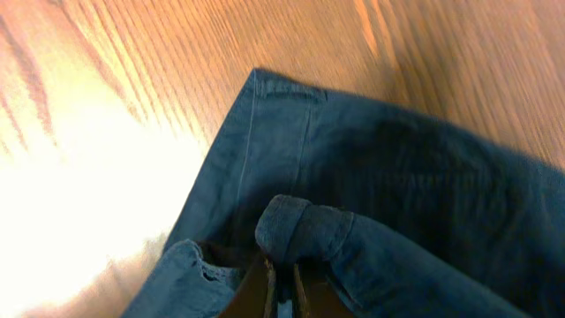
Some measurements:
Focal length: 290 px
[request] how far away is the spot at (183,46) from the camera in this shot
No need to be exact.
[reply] About 213 millimetres
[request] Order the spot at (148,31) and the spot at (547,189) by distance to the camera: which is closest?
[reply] The spot at (148,31)
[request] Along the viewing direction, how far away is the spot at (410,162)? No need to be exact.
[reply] About 230 millimetres
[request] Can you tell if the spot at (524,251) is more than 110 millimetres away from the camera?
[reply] Yes
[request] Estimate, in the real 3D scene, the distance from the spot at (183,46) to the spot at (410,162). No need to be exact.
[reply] About 198 millimetres
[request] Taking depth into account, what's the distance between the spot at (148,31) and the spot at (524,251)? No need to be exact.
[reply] About 350 millimetres
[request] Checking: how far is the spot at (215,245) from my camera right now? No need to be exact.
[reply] About 214 millimetres
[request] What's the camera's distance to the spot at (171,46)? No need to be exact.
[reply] About 212 millimetres
